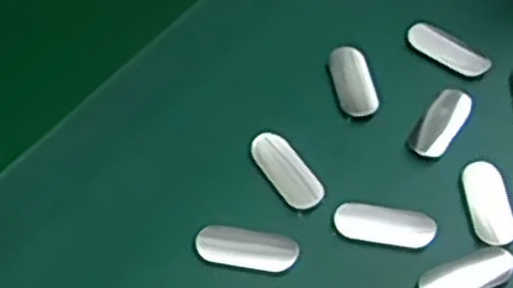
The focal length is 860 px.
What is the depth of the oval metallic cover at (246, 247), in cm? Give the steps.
Edges: (194, 240), (298, 259)
Actual span: about 6.2 cm
Span in pixels = sqrt((298 - 194)^2 + (259 - 240)^2) = 106 px
Distance from the camera = focal length * actual span / span in pixels = 860 * 6.2 / 106 = 50.3 cm
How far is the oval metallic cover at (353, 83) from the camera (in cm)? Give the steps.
Edges: (341, 46), (363, 120)
Actual span: about 5.1 cm
Span in pixels = sqrt((363 - 341)^2 + (120 - 46)^2) = 77 px
Distance from the camera = focal length * actual span / span in pixels = 860 * 5.1 / 77 = 57.0 cm
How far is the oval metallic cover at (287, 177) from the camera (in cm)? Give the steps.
Edges: (256, 135), (315, 208)
Actual span: about 5.8 cm
Span in pixels = sqrt((315 - 256)^2 + (208 - 135)^2) = 94 px
Distance from the camera = focal length * actual span / span in pixels = 860 * 5.8 / 94 = 53.1 cm
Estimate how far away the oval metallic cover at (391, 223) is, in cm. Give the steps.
Edges: (333, 218), (436, 234)
Actual span: about 6.2 cm
Span in pixels = sqrt((436 - 333)^2 + (234 - 218)^2) = 104 px
Distance from the camera = focal length * actual span / span in pixels = 860 * 6.2 / 104 = 51.3 cm
